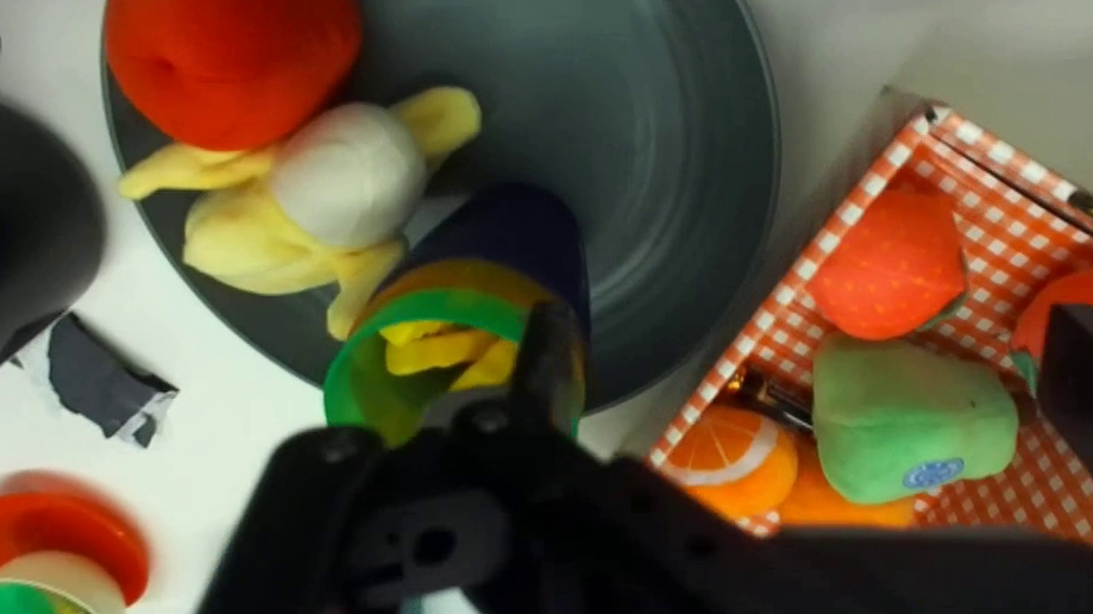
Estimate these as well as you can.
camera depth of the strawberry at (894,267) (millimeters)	300
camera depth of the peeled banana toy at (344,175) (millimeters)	287
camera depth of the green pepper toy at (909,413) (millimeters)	319
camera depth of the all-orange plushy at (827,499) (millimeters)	363
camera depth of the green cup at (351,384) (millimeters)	277
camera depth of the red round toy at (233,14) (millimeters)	263
